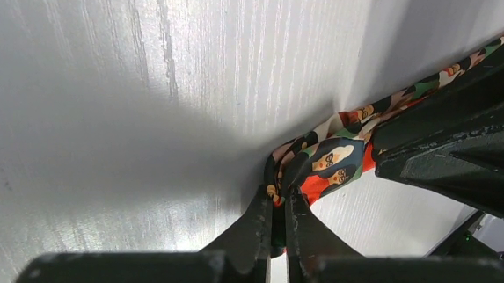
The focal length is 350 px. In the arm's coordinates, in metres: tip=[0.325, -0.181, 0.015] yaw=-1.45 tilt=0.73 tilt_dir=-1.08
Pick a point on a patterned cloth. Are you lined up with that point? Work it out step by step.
Patterned cloth: pixel (330, 156)
Where the gripper would land, going straight down: (270, 181)
Gap right in the image: about 0.022 m
Gap up in the image: about 0.010 m
Image right, in the arm's axes = (cos(yaw), sin(yaw)) = (cos(-1.45), sin(-1.45)) = (0.121, -0.993)
Image up, in the arm's axes = (-sin(yaw), cos(yaw)) = (0.993, 0.121)
Move = gap right * image right + gap up * image up = 0.022 * (0.121, -0.993) + 0.010 * (0.993, 0.121) = (0.013, -0.021) m
Goal = tip + move = (0.325, -0.181) + (0.013, -0.021) = (0.338, -0.202) m
Distance to move = sqrt(0.013^2 + (-0.021)^2) = 0.025 m
Lined up (within 0.02 m)? 0.025 >= 0.02, so no
